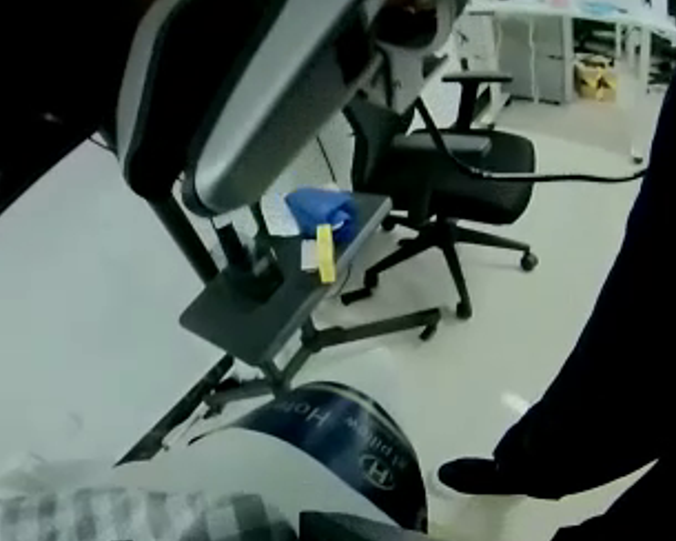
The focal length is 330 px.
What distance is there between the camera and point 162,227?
85.3 cm

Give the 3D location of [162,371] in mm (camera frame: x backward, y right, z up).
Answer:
(-941, -553, -313)

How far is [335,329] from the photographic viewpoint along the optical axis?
1140 mm

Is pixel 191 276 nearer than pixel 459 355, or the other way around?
pixel 191 276

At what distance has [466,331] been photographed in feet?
3.921

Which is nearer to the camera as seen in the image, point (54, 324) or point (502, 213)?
point (54, 324)

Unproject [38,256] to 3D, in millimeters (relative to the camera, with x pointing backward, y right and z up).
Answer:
(-581, -667, 76)

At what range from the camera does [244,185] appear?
3.89 inches

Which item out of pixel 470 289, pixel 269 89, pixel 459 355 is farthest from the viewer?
pixel 470 289

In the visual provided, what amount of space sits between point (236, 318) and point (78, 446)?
29.81 inches

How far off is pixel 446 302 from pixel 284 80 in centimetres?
128.1

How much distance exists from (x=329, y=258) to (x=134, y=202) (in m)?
0.546

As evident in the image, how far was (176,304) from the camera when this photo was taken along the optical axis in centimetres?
93.8

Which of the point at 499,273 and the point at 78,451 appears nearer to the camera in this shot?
the point at 78,451

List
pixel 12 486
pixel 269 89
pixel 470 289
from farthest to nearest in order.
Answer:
pixel 470 289 → pixel 12 486 → pixel 269 89

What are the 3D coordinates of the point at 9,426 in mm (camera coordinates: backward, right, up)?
(-535, -857, -384)

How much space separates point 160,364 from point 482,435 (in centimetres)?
101.6

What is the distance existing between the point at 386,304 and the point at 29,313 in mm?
1177

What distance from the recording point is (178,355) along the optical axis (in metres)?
0.981

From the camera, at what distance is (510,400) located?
1006 mm

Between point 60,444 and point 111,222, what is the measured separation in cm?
70.0

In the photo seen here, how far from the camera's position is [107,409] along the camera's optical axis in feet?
2.594

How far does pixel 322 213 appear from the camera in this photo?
2.205ft
